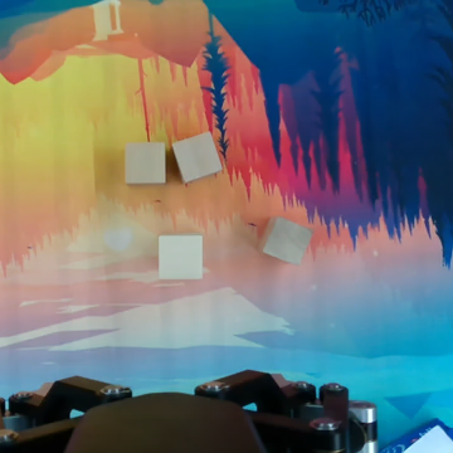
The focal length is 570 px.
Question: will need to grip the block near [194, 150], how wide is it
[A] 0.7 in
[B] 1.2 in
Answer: [B] 1.2 in

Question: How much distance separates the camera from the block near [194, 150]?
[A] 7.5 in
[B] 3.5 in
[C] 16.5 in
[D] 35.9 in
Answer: [C] 16.5 in

